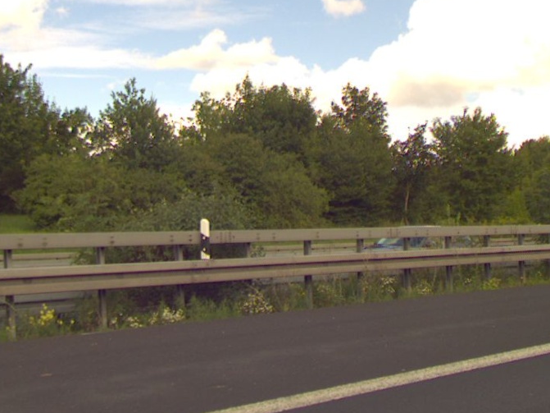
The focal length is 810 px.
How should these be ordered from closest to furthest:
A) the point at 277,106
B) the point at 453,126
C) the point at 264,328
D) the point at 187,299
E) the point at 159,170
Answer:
the point at 264,328 → the point at 187,299 → the point at 159,170 → the point at 277,106 → the point at 453,126

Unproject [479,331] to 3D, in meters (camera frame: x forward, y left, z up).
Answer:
(9.73, -2.33, -1.38)

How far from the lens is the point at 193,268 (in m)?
11.3

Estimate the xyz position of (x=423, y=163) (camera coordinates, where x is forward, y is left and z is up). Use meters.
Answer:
(49.28, -8.66, 2.43)

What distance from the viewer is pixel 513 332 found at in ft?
32.1

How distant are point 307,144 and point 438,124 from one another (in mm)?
13791

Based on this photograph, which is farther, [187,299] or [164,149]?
[164,149]

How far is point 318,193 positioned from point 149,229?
3164cm

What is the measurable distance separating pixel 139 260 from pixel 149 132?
29.4m

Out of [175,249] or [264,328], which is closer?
[264,328]

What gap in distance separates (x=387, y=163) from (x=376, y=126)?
2596 mm

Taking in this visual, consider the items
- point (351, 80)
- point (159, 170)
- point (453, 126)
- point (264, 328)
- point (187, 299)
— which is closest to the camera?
point (264, 328)

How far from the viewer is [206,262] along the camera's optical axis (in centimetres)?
1145

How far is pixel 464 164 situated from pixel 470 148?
1318mm

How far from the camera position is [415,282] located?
16.4 meters

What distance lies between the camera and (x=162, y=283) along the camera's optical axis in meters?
12.4

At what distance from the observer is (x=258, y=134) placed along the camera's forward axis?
45269mm

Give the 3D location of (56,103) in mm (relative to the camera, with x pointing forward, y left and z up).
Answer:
(56267, 15465, 7035)

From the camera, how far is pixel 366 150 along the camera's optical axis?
4786 centimetres

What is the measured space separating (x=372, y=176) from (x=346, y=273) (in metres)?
33.0

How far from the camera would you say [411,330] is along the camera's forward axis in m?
9.75

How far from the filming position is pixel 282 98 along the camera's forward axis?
49.0m
